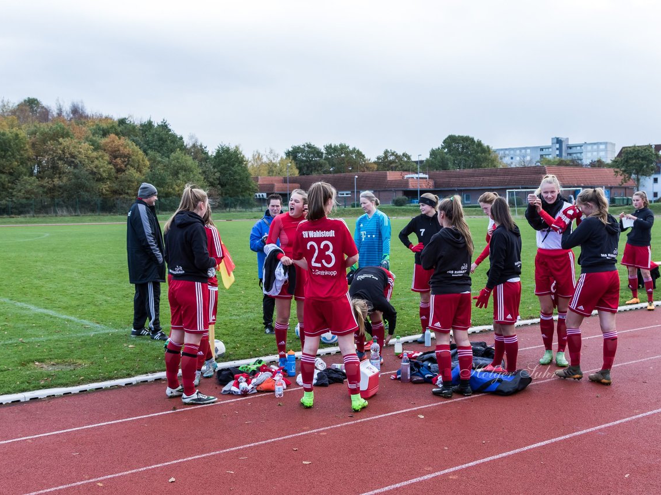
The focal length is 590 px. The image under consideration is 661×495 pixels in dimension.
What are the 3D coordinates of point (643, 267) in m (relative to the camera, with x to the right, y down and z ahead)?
(5.96, 0.38, 11.31)

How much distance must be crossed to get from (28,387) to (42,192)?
55957 mm

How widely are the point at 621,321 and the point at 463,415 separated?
5.48 meters

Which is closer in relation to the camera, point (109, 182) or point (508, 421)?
point (508, 421)

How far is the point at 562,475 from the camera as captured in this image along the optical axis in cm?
432

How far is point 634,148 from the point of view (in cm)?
6524

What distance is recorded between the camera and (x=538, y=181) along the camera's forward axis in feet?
224

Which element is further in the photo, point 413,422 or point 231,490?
point 413,422

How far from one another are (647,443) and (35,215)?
190 feet

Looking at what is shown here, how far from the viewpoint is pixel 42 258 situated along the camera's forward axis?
19.9 m

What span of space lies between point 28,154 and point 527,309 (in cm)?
5872

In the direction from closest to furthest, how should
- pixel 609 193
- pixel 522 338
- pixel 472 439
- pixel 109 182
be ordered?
pixel 472 439 < pixel 522 338 < pixel 109 182 < pixel 609 193

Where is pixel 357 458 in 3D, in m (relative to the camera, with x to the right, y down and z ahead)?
(0.21, 1.65, 4.61)

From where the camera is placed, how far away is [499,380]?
6257 millimetres

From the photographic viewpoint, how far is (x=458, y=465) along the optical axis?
448cm

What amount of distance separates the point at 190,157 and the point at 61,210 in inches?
605

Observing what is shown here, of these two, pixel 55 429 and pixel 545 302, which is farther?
pixel 545 302

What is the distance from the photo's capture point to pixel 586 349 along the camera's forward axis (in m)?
7.96

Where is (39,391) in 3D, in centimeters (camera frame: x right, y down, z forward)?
(-309, 153, 621)

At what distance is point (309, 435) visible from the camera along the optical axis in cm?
511

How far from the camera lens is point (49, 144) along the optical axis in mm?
58540

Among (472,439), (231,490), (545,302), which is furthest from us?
(545,302)

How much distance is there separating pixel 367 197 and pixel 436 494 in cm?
467
